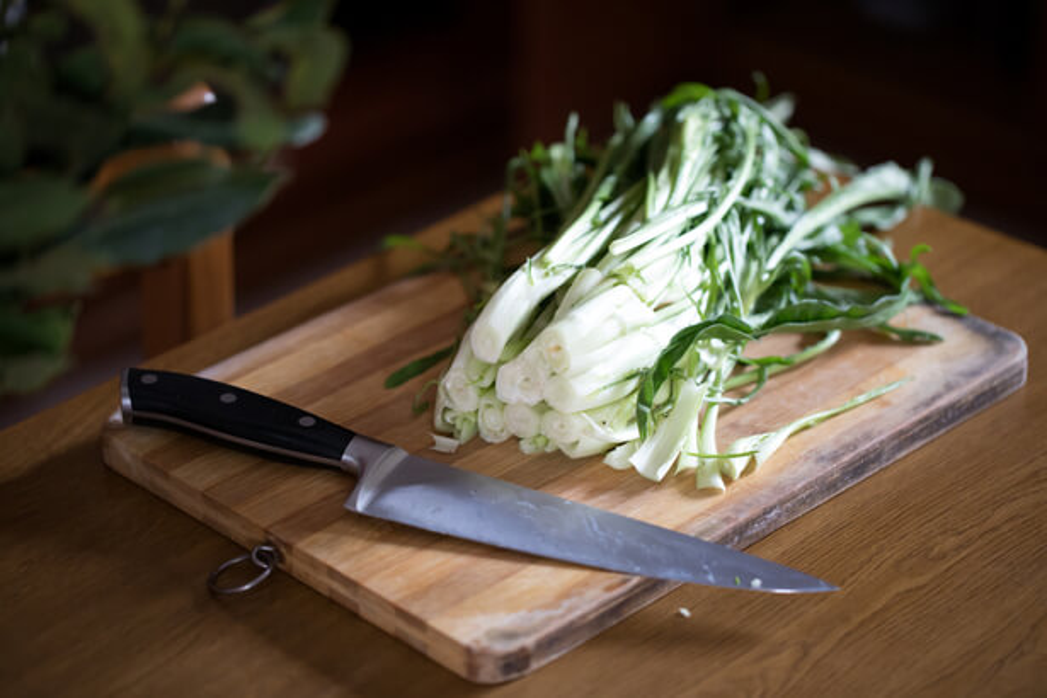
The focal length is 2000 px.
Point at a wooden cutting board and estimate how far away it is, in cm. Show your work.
Position in the image: (526, 589)
Opposite edges: (125, 474), (1024, 378)
Apparent size = √((1024 − 125)² + (474 − 378)²) = 904 px
Real size ≈ 42.6 cm
Depth = focal length × real size / apparent size = 2000 × 42.6 / 904 = 94.2 cm
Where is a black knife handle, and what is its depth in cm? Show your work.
Position in the image: (232, 416)
Opposite edges: (121, 385), (346, 446)
Apparent size = √((346 − 121)² + (446 − 385)²) = 233 px
Real size ≈ 11.1 cm
Depth = focal length × real size / apparent size = 2000 × 11.1 / 233 = 95.3 cm
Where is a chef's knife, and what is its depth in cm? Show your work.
Position in the image: (448, 491)
Opposite edges: (121, 389), (831, 588)
Apparent size = √((831 − 121)² + (588 − 389)²) = 737 px
Real size ≈ 33.4 cm
Depth = focal length × real size / apparent size = 2000 × 33.4 / 737 = 90.6 cm
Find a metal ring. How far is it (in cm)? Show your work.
Position in the image: (257, 559)
Opposite edges: (208, 588), (278, 552)
Apparent size = √((278 − 208)² + (588 − 552)²) = 79 px
Real size ≈ 3.6 cm
Depth = focal length × real size / apparent size = 2000 × 3.6 / 79 = 91.1 cm
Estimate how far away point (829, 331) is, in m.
1.037
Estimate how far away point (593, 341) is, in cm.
94.8
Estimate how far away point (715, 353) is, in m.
0.983
